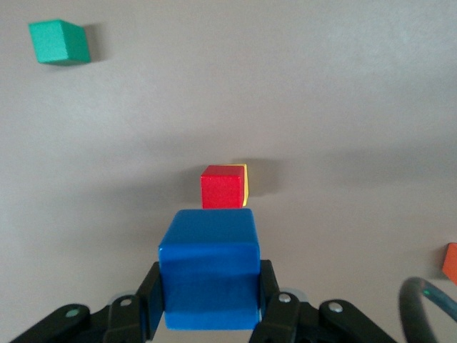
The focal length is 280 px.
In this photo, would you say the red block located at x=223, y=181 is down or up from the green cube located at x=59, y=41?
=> down
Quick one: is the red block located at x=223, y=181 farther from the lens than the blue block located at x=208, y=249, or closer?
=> farther
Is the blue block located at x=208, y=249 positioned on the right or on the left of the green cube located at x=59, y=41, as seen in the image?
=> right
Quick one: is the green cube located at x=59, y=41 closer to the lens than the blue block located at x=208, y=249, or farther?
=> farther
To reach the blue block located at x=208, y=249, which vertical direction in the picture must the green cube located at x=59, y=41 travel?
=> down
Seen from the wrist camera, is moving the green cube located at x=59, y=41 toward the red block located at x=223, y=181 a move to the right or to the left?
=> right
